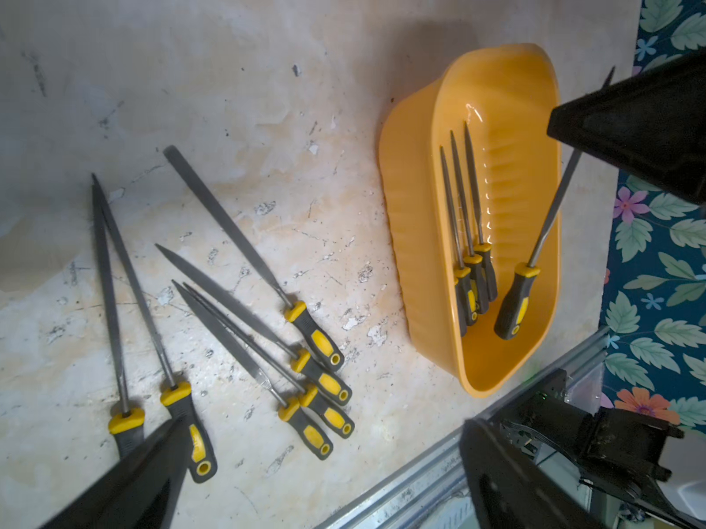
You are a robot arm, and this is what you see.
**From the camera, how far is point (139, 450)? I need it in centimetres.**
approx. 7.3 centimeters

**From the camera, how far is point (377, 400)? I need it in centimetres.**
approx. 27.9 centimeters

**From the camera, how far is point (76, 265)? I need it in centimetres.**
approx. 14.1 centimeters

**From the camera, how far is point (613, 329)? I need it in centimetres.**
approx. 64.3 centimeters

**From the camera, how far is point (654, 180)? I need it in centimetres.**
approx. 14.0 centimeters

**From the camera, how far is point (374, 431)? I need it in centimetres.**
approx. 28.3 centimeters

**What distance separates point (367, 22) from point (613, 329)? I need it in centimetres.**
approx. 73.2 centimeters

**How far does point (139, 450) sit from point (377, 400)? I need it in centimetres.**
approx. 23.2 centimeters

